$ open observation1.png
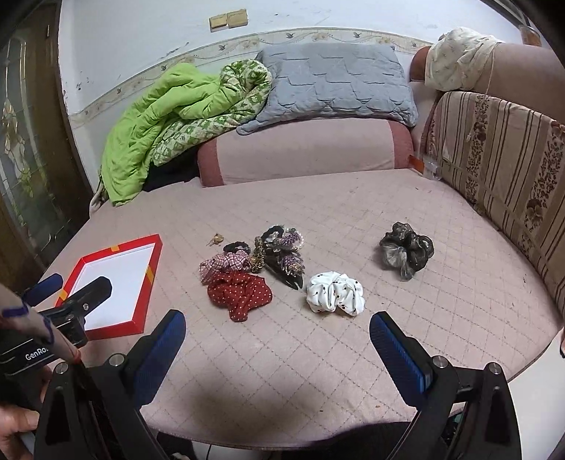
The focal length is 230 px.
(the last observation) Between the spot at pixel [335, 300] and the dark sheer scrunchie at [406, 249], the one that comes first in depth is the spot at pixel [335, 300].
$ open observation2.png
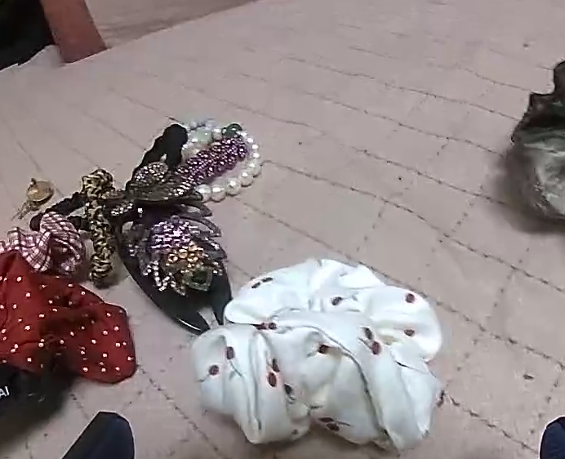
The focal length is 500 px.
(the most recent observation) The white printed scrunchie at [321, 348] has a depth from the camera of 13.0 cm.
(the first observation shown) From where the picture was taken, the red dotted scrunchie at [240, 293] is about 30.4 cm away.
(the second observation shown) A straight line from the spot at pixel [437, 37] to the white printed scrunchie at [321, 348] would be 31.4 cm long.
